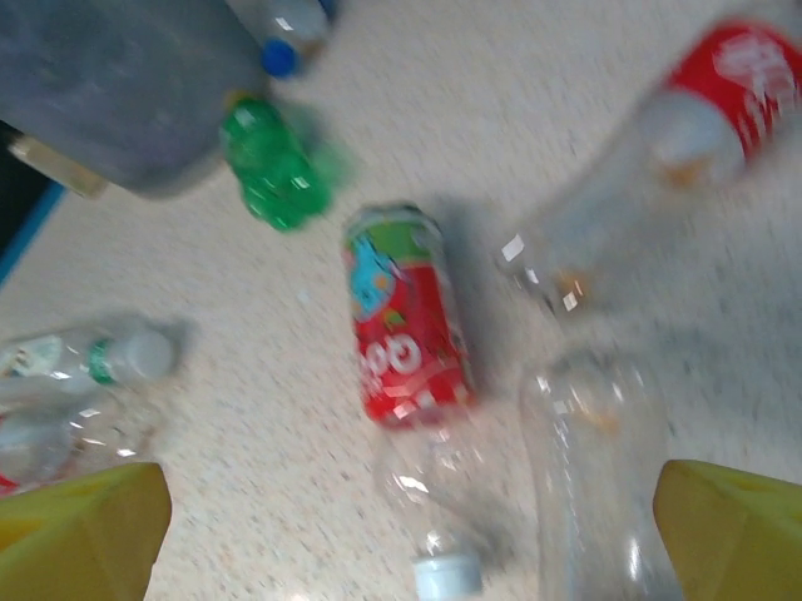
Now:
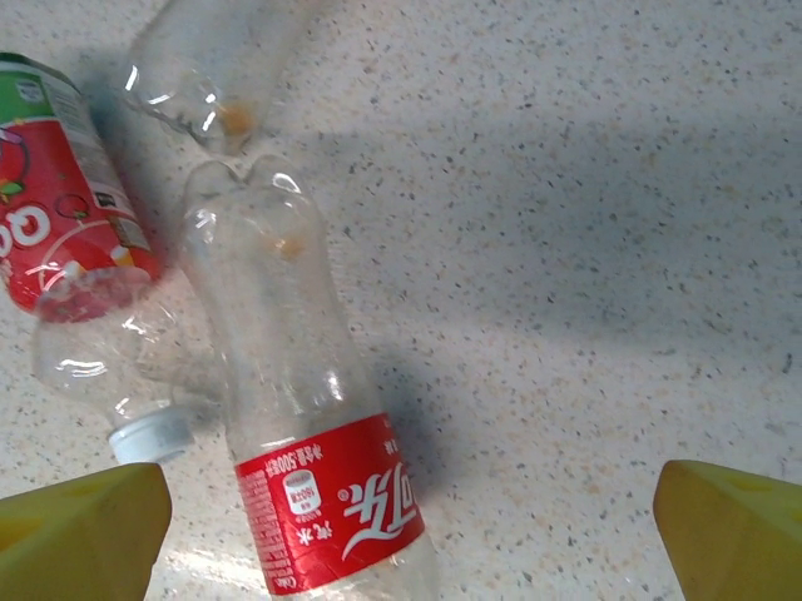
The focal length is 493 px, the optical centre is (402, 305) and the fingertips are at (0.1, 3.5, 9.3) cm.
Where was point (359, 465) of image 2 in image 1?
out of view
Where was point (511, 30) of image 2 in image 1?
out of view
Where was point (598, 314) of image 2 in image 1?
out of view
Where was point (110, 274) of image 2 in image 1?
[448, 409]
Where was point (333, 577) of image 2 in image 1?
out of view
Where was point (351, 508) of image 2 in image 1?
out of view
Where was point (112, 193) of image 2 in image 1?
[459, 333]
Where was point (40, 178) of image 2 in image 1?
[417, 315]
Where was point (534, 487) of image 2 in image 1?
out of view
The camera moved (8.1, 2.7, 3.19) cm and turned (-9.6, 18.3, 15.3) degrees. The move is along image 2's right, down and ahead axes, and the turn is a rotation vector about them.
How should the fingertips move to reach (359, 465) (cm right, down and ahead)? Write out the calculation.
In image 1: out of view, so can't triangulate
Depth by eye: about 16.6 cm
Right of the camera = (x - centre x) * depth / focal length = (359 - 402) * 16.6 / 493 = -1.4 cm
Down from the camera = (y - centre y) * depth / focal length = (465 - 305) * 16.6 / 493 = 5.4 cm
From the fingertips = (right, down, depth) - fingertips = (-1.4, 5.4, 16.6) - (0.1, 3.5, 9.3) = (-1.5, 1.9, 7.3) cm
Would closing now pinch that exact spot? no
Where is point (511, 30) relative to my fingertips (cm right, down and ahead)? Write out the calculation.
In image 1: out of view, so can't triangulate
Depth by eye: about 23.2 cm
Right of the camera: about 5.2 cm
Down from the camera: about -13.1 cm
From the fingertips = (right, down, depth) - fingertips = (5.2, -13.1, 23.2) - (0.1, 3.5, 9.3) = (5.1, -16.6, 13.9) cm
Would closing now pinch that exact spot? no
